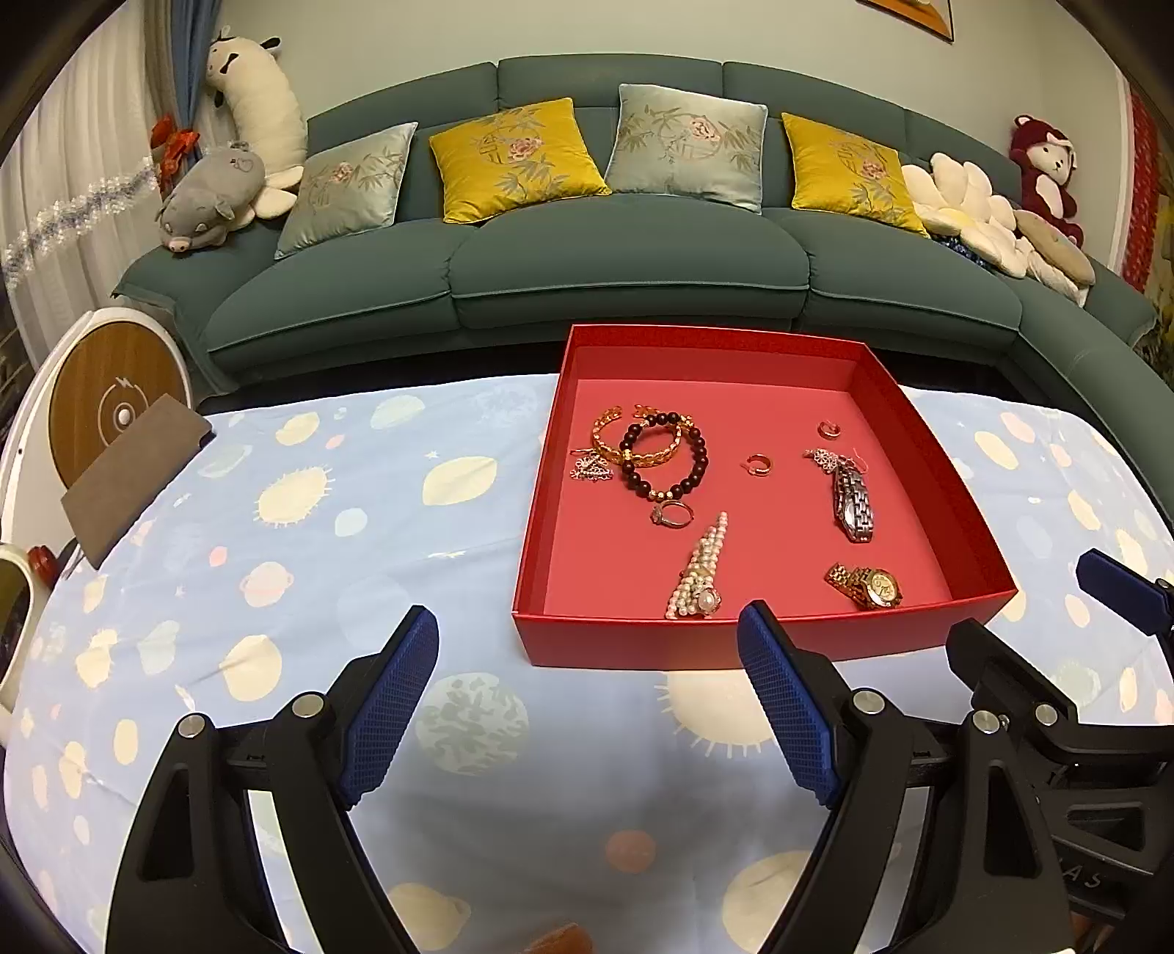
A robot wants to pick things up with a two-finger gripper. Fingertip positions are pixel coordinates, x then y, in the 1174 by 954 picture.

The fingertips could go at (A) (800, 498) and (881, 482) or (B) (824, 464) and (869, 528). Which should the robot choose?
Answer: A

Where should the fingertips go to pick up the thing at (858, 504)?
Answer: [[817, 496], [873, 499]]

